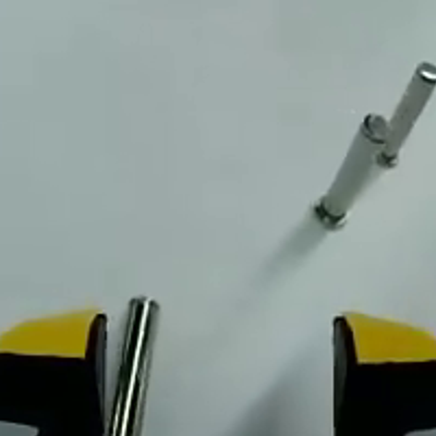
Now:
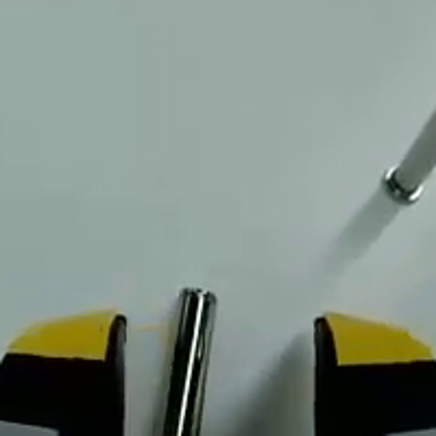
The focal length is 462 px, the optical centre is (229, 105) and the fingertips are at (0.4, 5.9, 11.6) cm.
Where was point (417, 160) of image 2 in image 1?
[343, 189]
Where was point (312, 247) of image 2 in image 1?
[252, 264]
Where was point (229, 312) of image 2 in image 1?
[171, 320]
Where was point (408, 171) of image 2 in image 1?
[335, 199]
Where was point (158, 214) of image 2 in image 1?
[116, 235]
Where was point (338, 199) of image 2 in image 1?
[275, 221]
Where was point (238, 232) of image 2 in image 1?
[184, 251]
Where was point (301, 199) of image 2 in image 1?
[241, 223]
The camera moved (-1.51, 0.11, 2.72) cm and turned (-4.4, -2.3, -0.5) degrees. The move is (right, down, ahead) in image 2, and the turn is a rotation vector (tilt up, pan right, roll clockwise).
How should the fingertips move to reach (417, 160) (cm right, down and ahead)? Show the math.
Same point in image 1: (343, 189)
Lens distortion: too large to triangulate
Estimated depth ~ 15.4 cm
Right of the camera ~ 6.7 cm
Down from the camera ~ 2.0 cm
From the fingertips = (right, down, depth) - fingertips = (6.7, 2.0, 15.4) - (0.4, 5.9, 11.6) = (6.3, -3.9, 3.8) cm
Would closing now pinch that exact spot? no
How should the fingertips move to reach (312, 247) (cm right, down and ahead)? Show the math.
Same point in image 1: (252, 264)
Lens distortion: too large to triangulate
Estimated depth ~ 15.4 cm
Right of the camera ~ 2.9 cm
Down from the camera ~ 5.0 cm
From the fingertips = (right, down, depth) - fingertips = (2.9, 5.0, 15.4) - (0.4, 5.9, 11.6) = (2.5, -0.9, 3.8) cm
Would closing now pinch that exact spot? no
